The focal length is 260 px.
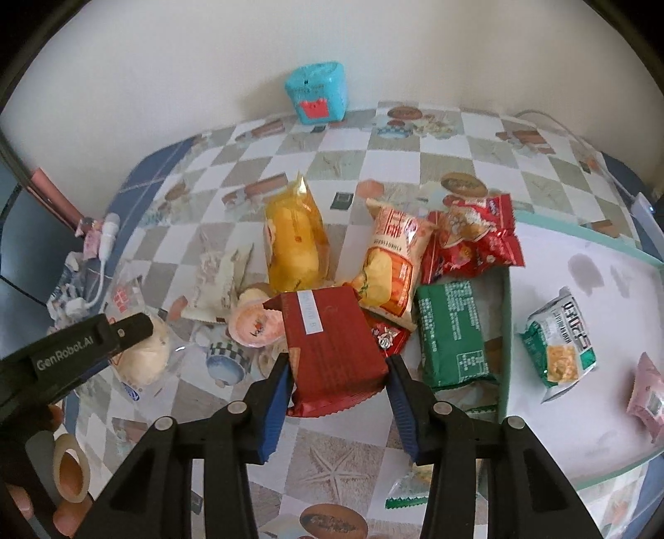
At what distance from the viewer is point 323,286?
21.4 centimetres

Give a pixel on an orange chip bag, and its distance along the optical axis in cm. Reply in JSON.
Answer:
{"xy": [392, 265], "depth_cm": 16.9}

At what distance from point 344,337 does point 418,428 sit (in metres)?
0.055

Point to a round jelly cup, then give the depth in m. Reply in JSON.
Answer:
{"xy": [253, 328], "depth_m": 0.187}

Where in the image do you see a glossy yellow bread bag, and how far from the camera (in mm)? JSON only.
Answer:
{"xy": [297, 243], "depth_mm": 186}

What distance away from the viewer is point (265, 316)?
0.186 m

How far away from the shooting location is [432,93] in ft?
0.964

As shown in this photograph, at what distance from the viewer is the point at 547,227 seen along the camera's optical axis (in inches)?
6.74

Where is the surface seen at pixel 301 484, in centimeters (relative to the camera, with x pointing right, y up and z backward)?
(-2.7, -14.4, -15.1)

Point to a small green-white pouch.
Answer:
(560,336)

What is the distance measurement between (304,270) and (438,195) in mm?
158

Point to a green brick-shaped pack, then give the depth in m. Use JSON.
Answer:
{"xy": [452, 332], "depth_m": 0.154}

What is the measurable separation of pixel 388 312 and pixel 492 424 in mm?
112

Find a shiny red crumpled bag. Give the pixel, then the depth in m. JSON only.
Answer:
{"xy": [477, 239], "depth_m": 0.157}

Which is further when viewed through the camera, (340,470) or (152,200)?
(152,200)

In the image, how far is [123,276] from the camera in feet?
0.959

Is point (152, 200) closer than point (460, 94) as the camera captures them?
No

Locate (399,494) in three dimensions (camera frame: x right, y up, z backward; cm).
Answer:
(4.3, -13.6, -12.9)

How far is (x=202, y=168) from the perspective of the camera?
35.3 cm

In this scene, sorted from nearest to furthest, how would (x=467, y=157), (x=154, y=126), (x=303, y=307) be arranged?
(x=303, y=307), (x=467, y=157), (x=154, y=126)

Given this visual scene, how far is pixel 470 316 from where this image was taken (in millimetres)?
155

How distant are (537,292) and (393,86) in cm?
36.3

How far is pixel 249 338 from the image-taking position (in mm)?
189
